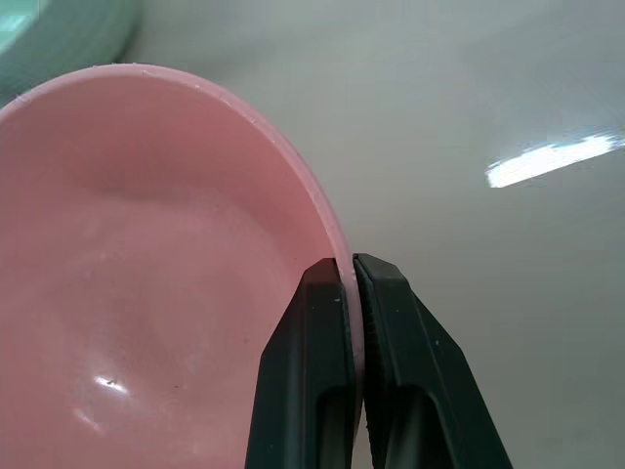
Distance from camera: which is greater, the spot at <16, 131> or the spot at <184, 379>? Tell me briefly.
=> The spot at <184, 379> sits farther back.
Let me check the distance from the spot at <154, 87> to the spot at <16, 131>. Give it in centimetres. Tell me briefly.
=> ~4.5 centimeters
Measure the straight-line distance from the spot at <213, 248> to the spot at <236, 266>. Give it in centimetres. Tell me briefly.
=> Somewhere around 1.0 centimeters.
